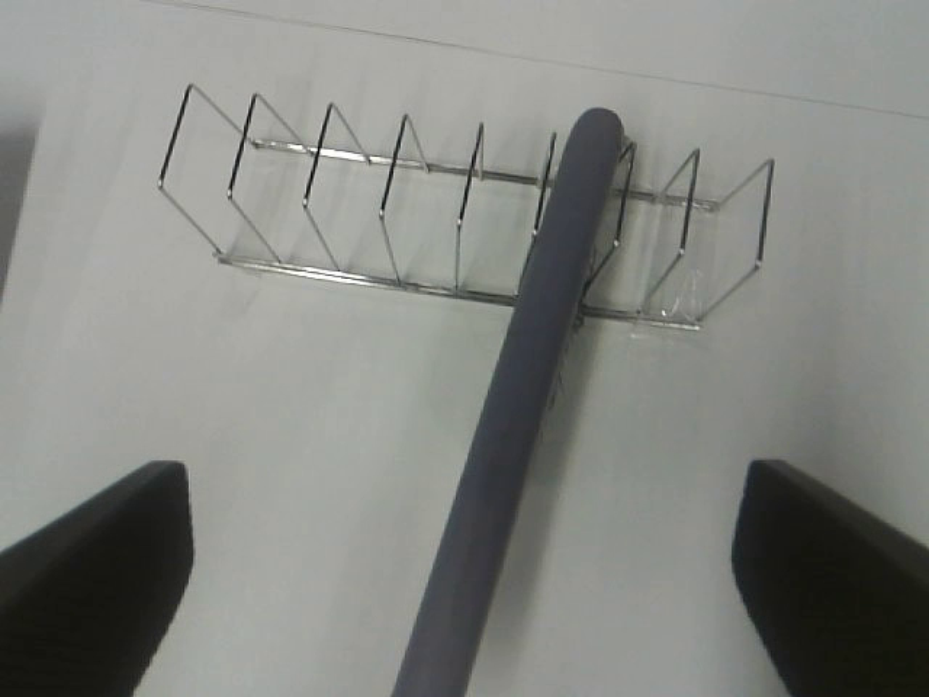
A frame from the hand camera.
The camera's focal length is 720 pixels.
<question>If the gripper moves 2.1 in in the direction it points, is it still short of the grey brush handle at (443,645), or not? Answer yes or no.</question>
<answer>Yes</answer>
